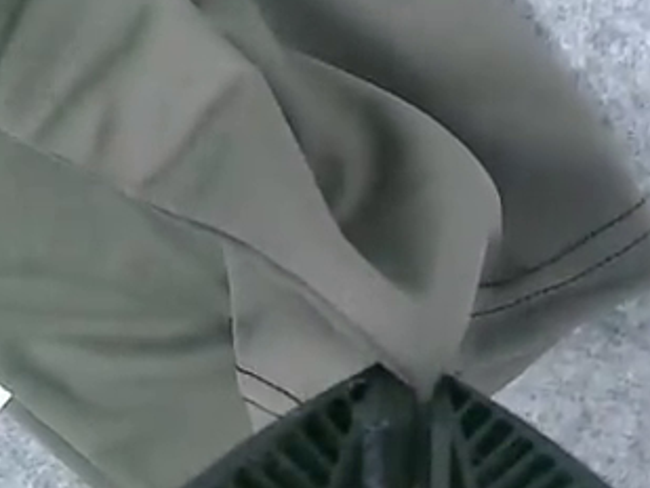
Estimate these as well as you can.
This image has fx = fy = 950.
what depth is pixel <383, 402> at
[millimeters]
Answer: 126 mm
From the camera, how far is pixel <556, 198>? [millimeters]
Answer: 216 mm
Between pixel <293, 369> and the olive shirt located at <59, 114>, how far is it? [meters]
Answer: 0.072 m
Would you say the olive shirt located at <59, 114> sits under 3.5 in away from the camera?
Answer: nope
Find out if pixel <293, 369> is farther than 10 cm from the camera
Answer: yep
